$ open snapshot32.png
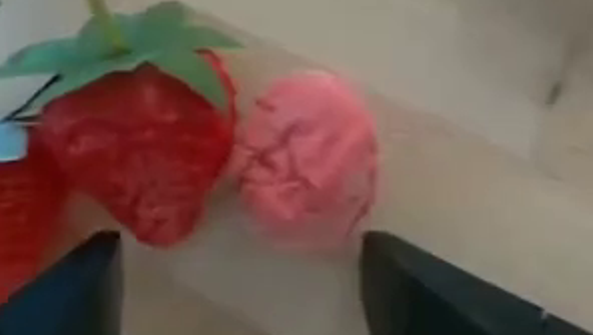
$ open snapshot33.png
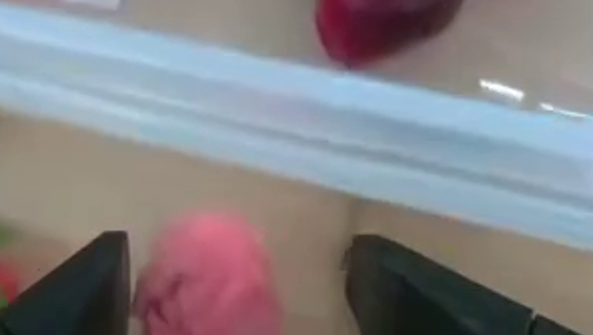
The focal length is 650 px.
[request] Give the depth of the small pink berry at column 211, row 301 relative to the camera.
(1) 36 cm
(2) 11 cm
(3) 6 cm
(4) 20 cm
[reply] (2)
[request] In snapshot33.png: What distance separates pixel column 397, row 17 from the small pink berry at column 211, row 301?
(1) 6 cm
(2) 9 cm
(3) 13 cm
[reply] (1)
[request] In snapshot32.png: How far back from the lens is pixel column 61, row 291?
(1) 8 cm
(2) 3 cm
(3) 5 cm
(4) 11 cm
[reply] (1)
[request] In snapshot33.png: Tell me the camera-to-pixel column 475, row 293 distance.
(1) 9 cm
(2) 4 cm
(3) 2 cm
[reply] (1)
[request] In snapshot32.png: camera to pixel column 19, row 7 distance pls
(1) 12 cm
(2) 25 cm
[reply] (1)
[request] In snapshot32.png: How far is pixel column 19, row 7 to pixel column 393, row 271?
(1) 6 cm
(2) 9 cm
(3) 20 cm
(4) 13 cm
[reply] (2)
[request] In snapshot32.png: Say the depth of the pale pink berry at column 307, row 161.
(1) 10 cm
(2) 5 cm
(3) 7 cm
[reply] (1)
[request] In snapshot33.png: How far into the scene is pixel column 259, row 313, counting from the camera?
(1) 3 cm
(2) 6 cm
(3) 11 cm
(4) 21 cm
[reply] (3)
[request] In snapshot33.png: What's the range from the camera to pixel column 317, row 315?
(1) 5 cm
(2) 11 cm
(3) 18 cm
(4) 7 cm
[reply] (2)
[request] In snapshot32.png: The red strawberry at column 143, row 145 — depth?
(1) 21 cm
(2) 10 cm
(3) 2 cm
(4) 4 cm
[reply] (2)
